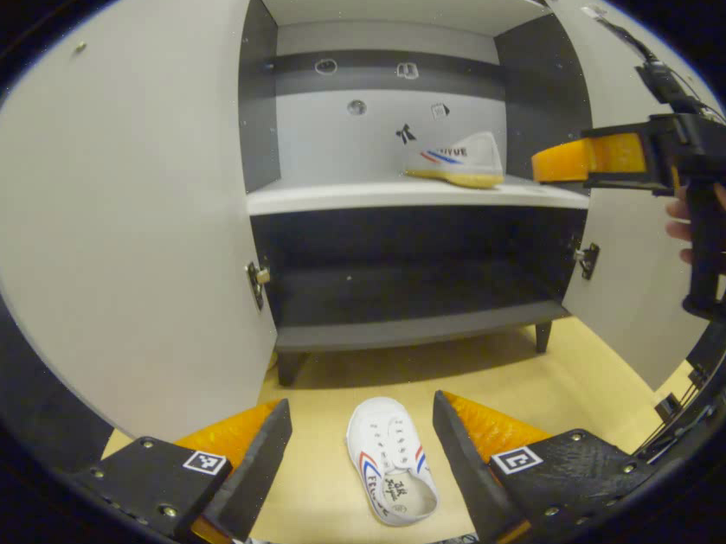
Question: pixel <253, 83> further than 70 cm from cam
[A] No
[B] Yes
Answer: A

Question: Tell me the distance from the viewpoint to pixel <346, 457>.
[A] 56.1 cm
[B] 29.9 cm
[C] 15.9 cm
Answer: B

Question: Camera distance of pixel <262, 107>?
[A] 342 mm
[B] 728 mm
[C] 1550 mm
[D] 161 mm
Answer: A

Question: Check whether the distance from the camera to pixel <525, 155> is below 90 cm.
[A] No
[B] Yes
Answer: B

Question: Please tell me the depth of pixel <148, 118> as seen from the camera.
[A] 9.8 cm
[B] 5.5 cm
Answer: A

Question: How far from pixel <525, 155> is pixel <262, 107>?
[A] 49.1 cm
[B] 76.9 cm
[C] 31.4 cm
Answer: A

